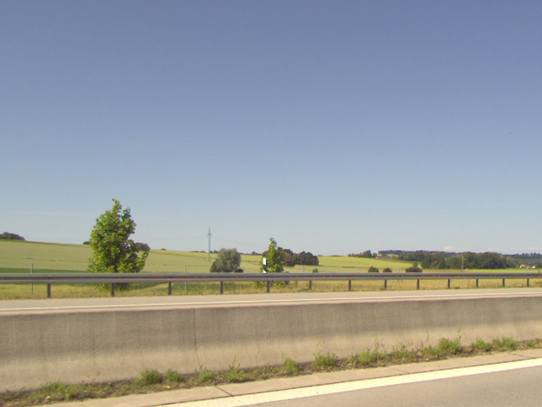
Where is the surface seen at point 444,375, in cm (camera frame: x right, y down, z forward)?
(209, 198, 653)

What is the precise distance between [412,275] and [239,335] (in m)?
20.0

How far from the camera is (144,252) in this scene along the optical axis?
24.2 metres

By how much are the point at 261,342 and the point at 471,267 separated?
22798 millimetres

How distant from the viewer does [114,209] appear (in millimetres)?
23814

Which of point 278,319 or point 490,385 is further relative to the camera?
point 278,319

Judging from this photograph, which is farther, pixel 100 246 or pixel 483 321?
pixel 100 246

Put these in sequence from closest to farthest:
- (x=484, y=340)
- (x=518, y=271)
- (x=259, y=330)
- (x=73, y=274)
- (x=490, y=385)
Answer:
(x=490, y=385) → (x=259, y=330) → (x=484, y=340) → (x=73, y=274) → (x=518, y=271)

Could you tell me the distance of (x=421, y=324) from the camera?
835 cm

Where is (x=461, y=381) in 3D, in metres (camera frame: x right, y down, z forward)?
(2.18, 1.96, 6.21)

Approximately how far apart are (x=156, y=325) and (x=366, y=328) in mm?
3068

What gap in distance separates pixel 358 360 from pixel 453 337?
6.65ft

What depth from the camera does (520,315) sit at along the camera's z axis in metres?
9.60

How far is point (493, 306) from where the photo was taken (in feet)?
30.4

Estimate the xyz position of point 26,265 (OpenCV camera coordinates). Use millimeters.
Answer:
(-8543, 2098, 19310)

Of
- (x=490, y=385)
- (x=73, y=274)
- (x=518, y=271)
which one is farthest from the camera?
(x=518, y=271)

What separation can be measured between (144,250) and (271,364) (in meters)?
18.4

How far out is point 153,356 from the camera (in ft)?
20.2

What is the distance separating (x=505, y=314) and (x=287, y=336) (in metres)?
4.37

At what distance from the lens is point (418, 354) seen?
7669 millimetres

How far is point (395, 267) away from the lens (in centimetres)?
2796

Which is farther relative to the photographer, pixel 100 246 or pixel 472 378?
pixel 100 246

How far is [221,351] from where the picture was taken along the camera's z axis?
21.5 ft
